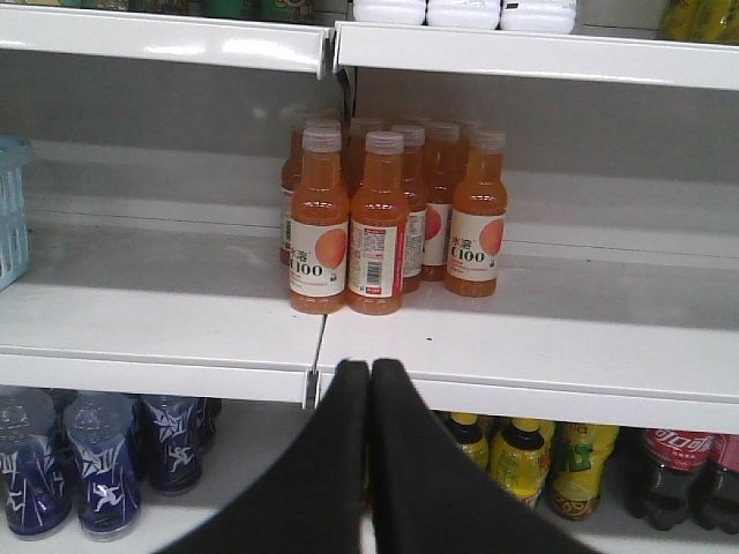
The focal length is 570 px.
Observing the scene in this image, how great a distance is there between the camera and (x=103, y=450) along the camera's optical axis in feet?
2.136

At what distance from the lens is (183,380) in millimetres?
530

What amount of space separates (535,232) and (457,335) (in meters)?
0.296

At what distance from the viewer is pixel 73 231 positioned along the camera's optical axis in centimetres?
81.2

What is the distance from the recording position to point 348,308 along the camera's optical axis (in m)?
0.644

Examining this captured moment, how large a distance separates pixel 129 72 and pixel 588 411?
69.4cm

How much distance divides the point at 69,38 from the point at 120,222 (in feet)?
1.504

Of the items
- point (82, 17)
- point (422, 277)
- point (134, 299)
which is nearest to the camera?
point (82, 17)

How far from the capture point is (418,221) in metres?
0.659

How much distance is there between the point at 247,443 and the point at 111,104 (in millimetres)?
523

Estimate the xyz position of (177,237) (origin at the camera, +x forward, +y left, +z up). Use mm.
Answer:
(819, 271, 31)

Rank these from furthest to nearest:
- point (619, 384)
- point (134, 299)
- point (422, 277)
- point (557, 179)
1. point (557, 179)
2. point (422, 277)
3. point (134, 299)
4. point (619, 384)

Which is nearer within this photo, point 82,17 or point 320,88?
point 82,17

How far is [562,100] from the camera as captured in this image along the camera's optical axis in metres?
0.769

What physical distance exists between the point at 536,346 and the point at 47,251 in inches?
24.08

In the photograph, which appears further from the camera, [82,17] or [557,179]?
[557,179]

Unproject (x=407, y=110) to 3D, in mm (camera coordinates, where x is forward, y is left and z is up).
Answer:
(787, -54, 205)

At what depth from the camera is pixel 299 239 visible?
602 mm

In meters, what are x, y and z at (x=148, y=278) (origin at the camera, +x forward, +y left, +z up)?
(0.686, 0.261, -0.024)

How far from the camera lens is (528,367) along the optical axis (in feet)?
1.825

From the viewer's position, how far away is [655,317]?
26.66 inches

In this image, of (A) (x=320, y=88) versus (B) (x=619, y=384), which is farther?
(A) (x=320, y=88)
